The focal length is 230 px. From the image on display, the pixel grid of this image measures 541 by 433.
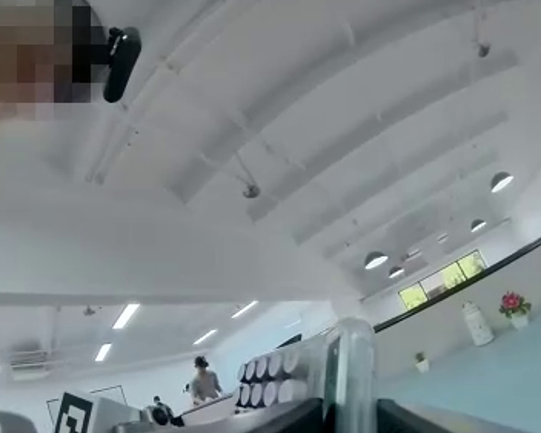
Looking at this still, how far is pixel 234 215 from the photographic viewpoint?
13.359 ft

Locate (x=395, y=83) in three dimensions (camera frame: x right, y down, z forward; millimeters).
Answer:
(1588, -1995, 2930)

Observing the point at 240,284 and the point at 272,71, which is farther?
the point at 240,284

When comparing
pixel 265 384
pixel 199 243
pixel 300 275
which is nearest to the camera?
pixel 265 384

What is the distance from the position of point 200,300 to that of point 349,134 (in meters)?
3.187

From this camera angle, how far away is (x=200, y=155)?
2.995 m

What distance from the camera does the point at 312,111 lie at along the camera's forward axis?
3088 millimetres

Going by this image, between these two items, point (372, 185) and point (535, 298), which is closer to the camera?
point (535, 298)

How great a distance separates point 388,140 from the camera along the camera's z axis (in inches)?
145.42

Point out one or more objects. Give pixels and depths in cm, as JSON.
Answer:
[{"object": "calculator", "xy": [352, 418], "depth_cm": 6.9}]

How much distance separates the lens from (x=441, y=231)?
18.566 feet

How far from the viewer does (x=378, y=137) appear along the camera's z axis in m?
3.604

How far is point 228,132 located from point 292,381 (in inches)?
122.66

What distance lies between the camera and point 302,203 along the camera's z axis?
14.385 feet

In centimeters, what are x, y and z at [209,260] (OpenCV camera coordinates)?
(-83.5, 56.3, 323.8)

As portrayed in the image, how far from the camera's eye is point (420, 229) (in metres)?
5.720

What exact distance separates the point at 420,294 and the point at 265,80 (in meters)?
6.543

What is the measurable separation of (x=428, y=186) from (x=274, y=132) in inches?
150.68
